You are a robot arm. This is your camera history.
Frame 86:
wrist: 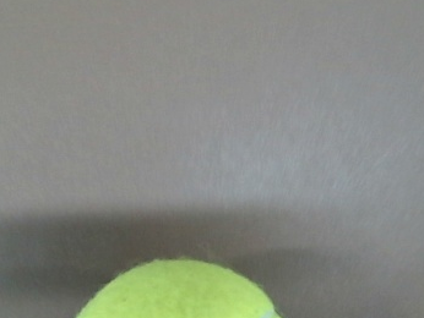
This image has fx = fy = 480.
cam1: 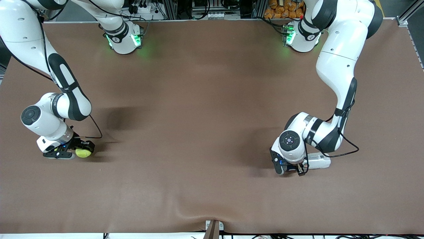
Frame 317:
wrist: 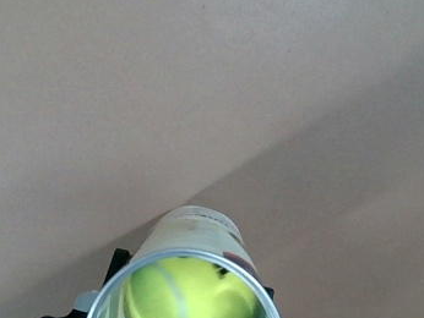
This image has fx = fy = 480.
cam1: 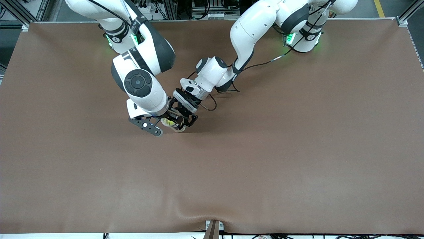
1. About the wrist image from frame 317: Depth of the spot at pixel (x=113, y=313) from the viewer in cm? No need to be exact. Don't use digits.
nineteen centimetres
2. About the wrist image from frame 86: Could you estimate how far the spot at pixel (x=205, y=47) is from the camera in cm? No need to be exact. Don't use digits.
eighteen centimetres
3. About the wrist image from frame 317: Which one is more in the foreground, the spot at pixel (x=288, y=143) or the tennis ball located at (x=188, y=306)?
the tennis ball located at (x=188, y=306)
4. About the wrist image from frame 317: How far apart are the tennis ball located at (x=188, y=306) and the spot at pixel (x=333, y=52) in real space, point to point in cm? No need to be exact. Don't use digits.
twenty-four centimetres
